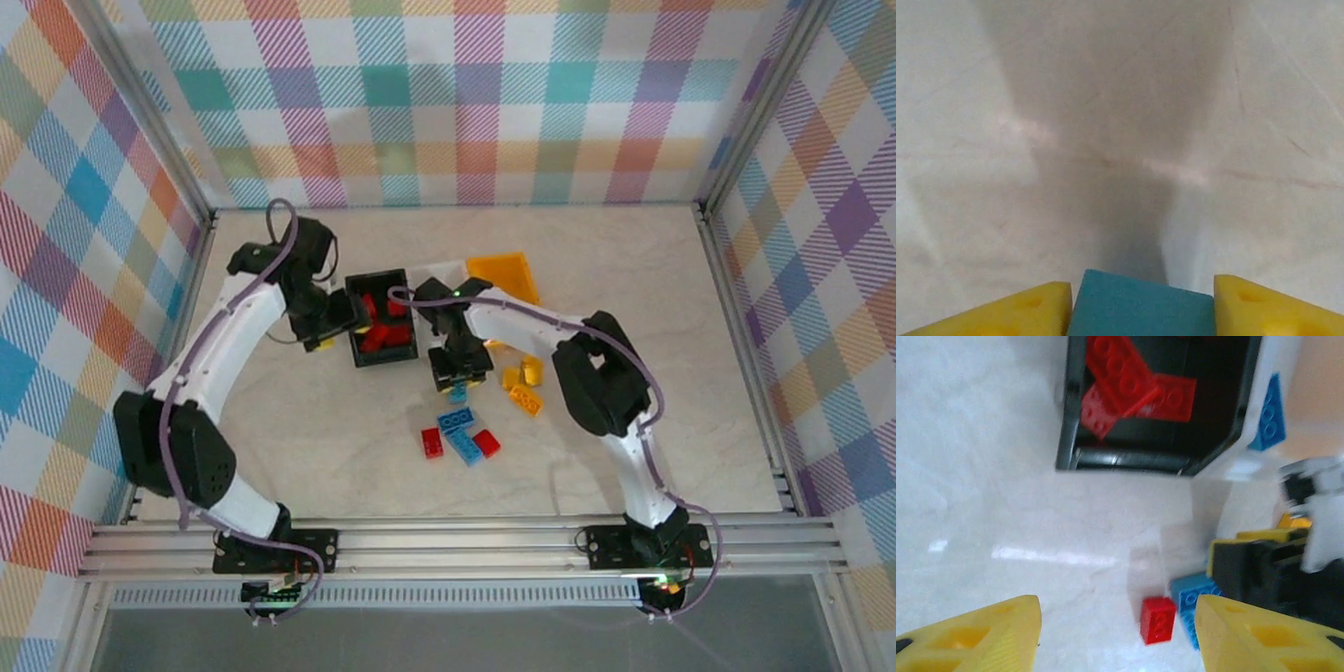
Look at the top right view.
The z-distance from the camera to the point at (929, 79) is 3.6 inches.
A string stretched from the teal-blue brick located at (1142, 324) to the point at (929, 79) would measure 2.9 inches.
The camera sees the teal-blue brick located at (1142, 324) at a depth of 3.2 inches.
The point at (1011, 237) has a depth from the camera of 4.5 inches.
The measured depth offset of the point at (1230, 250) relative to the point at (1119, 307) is 0.9 inches.
